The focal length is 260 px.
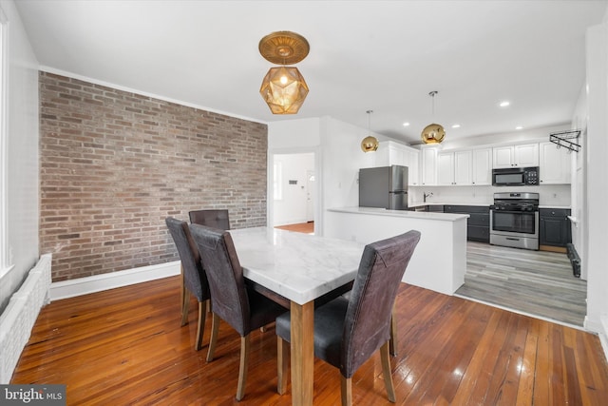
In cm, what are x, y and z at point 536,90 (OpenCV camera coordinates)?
(301, -145, 334)

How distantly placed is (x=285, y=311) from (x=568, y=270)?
441 cm

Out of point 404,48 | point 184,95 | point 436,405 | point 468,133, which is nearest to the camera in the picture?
point 436,405

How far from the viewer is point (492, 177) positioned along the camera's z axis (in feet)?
18.3

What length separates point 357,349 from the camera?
1.21 metres

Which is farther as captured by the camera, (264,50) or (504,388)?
(264,50)

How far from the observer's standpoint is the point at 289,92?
1.84 meters

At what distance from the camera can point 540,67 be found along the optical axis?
2.71 meters

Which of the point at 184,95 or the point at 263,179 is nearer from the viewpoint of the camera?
the point at 184,95

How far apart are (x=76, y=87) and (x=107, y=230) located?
5.48ft

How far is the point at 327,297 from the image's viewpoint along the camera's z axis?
1607 mm

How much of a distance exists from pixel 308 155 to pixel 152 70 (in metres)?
6.83

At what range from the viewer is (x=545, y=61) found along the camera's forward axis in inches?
102

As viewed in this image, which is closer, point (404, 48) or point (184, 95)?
point (404, 48)

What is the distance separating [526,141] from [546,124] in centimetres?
40

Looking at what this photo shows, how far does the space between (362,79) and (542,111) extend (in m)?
3.43

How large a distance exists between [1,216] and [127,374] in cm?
133

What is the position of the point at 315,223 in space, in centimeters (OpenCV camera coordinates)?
(21, 37, 461)

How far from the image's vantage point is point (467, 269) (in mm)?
3799

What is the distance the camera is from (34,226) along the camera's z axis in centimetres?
251

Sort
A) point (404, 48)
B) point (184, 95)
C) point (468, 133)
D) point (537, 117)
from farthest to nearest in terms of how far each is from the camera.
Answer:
point (468, 133)
point (537, 117)
point (184, 95)
point (404, 48)

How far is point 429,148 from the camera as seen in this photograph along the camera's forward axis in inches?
252

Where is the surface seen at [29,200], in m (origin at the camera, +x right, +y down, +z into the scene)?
(-2.48, -0.03, 2.33)
